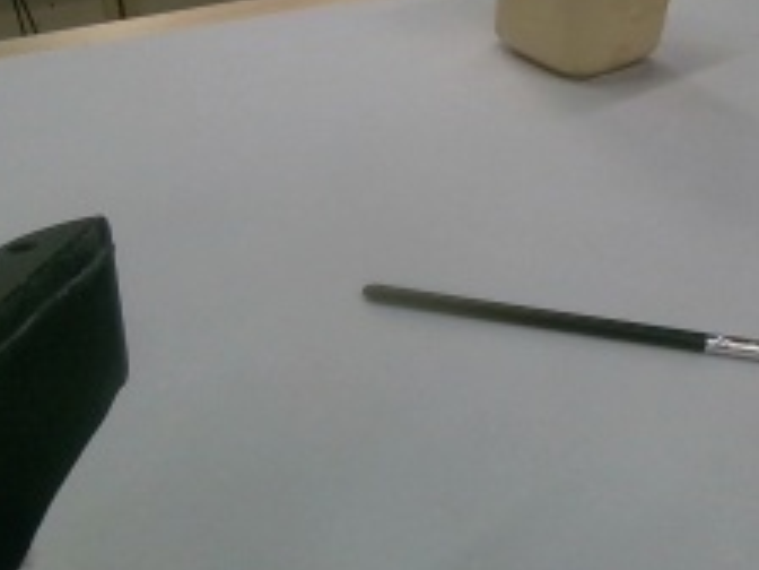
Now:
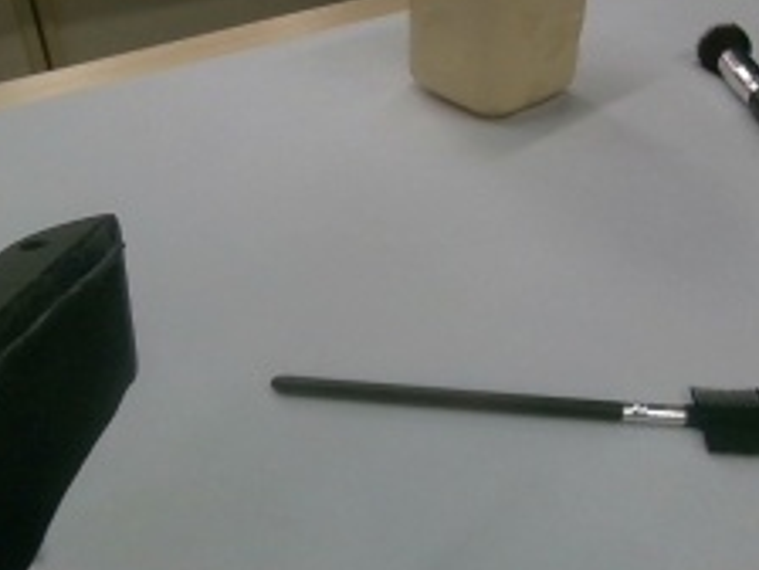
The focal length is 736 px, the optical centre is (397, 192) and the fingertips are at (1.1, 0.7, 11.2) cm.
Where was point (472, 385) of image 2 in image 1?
[556, 308]
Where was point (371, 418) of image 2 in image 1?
[458, 329]
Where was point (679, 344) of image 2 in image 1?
out of view
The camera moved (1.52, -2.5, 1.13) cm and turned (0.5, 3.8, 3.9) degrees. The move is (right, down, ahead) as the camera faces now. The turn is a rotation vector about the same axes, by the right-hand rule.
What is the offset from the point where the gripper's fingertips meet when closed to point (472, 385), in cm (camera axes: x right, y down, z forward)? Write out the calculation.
Match in image 1: (556, 308)
Lens distortion: small
Corrected for the turn = (556, 308) rotated by (-0.5, -3.8, -3.9) degrees = (513, 304)
Shift in y = 304 - 385 = -81 px
Pixels from centre = 304 - 192 = 112 px
Depth = (focal length * move down - pixels from centre * move ahead) / shift = (736 * (-2.5) - 112 * 1.13) / (-81) = (-1840 - 126.56) / (-81) = -1966.56 / (-81) = 24.3 cm
Right of the camera = (x - centre x) * depth / focal length = (472 - 397) * 24.3 / 736 = 2.5 cm
Down from the camera = (y - centre y) * depth / focal length = (385 - 192) * 24.3 / 736 = 6.4 cm
From the fingertips = (right, down, depth) - fingertips = (2.5, 6.4, 24.3) - (1.1, 0.7, 11.2) = (1.4, 5.7, 13.1) cm
Between the fingers? no
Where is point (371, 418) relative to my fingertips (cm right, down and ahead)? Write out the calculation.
Match in image 1: (458, 329)
Lens distortion: small
Corrected for the turn = (458, 329) rotated by (-0.5, -3.8, -3.9) degrees = (419, 332)
Shift in y = 332 - 418 = -86 px
Pixels from centre = 332 - 192 = 140 px
Depth = (focal length * move down - pixels from centre * move ahead) / shift = (736 * (-2.5) - 140 * 1.13) / (-86) = (-1840 - 158.2) / (-86) = -1998.2 / (-86) = 23.2 cm
Right of the camera = (x - centre x) * depth / focal length = (371 - 397) * 23.2 / 736 = -0.8 cm
Down from the camera = (y - centre y) * depth / focal length = (418 - 192) * 23.2 / 736 = 7.1 cm
From the fingertips = (right, down, depth) - fingertips = (-0.8, 7.1, 23.2) - (1.1, 0.7, 11.2) = (-1.9, 6.4, 12.0) cm
Between the fingers? no
